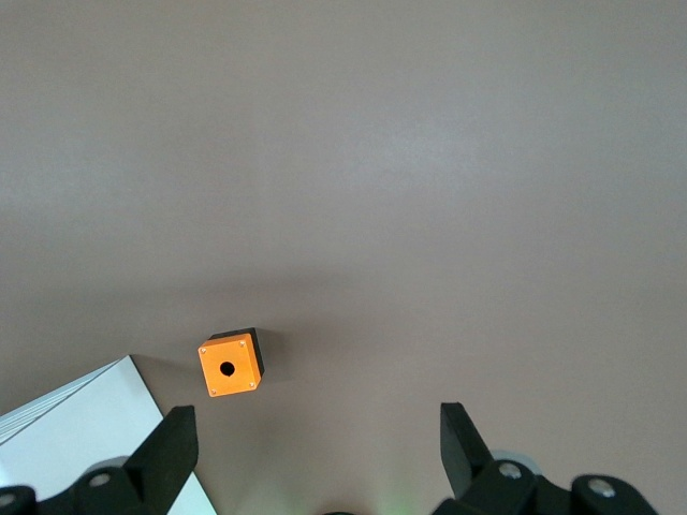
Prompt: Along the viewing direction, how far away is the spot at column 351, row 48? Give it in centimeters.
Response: 60.1 centimeters

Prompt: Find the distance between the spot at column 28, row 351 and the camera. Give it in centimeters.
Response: 66.8 centimeters

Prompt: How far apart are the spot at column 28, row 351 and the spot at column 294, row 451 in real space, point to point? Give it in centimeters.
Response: 46.3 centimeters

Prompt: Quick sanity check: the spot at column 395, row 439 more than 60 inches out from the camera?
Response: No

